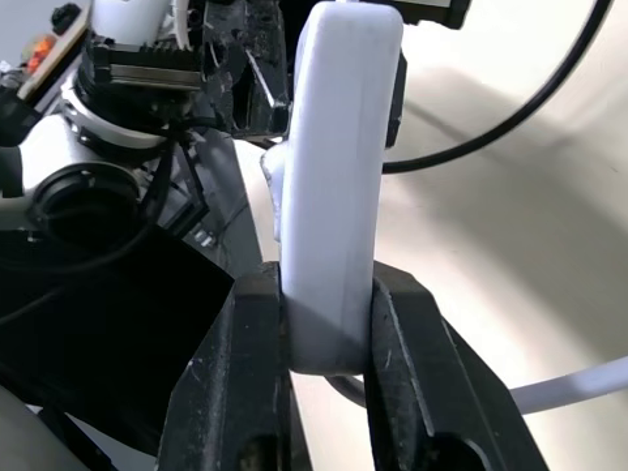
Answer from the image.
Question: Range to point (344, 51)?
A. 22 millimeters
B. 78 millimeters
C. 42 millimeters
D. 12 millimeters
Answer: B

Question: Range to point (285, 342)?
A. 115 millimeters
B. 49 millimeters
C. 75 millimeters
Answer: C

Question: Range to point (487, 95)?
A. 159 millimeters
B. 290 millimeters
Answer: B

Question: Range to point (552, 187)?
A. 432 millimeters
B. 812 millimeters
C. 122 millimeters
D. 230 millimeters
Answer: D

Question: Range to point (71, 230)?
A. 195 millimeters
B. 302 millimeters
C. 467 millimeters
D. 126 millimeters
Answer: B

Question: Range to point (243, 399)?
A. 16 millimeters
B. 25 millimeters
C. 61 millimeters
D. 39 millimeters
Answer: C

